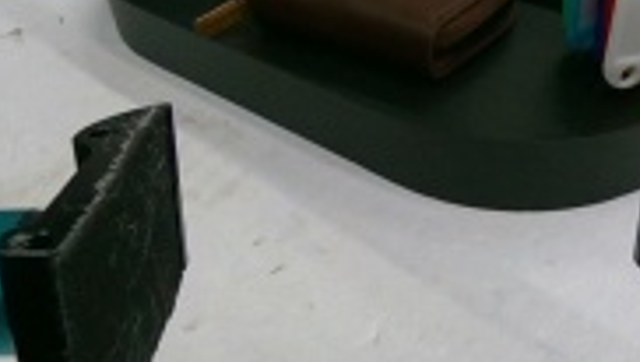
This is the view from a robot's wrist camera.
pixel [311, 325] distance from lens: 0.226 meters
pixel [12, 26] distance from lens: 0.393 meters
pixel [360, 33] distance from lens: 0.316 meters
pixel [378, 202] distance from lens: 0.263 meters
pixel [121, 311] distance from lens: 0.091 meters
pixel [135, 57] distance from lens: 0.355 meters
